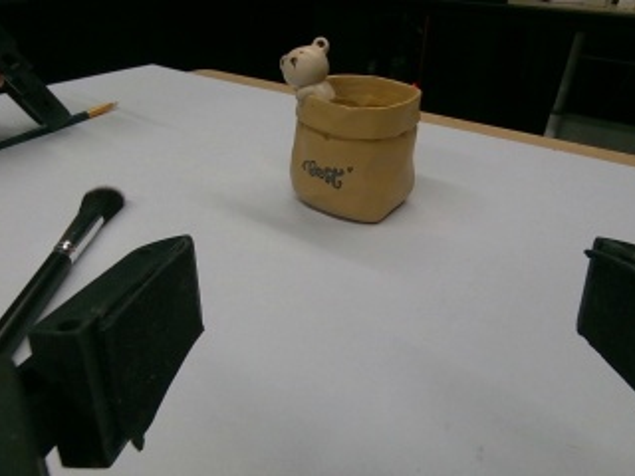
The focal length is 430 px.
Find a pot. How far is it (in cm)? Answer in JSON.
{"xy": [358, 161], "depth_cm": 26.0}
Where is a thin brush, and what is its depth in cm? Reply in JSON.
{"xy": [78, 118], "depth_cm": 43.9}
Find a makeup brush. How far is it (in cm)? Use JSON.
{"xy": [58, 256], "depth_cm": 23.1}
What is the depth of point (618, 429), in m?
0.164
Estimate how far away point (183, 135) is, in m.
0.417
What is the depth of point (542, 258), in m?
0.257
